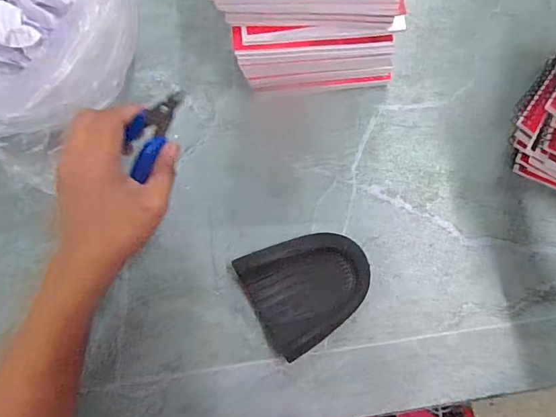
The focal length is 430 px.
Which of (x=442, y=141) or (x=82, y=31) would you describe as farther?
(x=442, y=141)

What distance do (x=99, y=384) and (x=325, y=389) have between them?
0.672 feet

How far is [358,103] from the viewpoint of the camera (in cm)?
43.1

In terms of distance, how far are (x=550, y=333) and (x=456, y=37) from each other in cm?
30.9

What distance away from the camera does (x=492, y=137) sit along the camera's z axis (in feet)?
1.345

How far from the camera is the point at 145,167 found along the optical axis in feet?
1.098

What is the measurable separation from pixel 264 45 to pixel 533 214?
293 mm

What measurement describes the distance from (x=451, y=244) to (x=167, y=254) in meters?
0.268

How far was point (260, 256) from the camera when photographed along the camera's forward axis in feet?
1.295

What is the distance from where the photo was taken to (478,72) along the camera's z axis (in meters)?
0.428

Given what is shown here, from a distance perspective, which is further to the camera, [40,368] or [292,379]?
[292,379]

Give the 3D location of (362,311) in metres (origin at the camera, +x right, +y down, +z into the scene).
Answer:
(0.080, 0.098, 0.392)

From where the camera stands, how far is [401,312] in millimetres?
389

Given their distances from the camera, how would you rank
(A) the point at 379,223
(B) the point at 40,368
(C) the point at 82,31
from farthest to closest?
(A) the point at 379,223, (C) the point at 82,31, (B) the point at 40,368

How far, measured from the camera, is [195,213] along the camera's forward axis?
1.375ft

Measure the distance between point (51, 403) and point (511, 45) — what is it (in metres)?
0.516

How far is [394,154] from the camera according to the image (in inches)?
16.52

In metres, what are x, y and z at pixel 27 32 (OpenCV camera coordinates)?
(-0.200, -0.141, 0.397)

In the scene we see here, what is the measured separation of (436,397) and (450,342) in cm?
5.3

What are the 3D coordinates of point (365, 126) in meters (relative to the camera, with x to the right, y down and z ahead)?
(0.087, -0.080, 0.426)

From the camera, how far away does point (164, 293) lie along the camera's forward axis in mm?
413

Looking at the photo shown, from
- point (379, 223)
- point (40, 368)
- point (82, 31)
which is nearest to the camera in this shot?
point (40, 368)

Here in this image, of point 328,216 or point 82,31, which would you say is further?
point 328,216
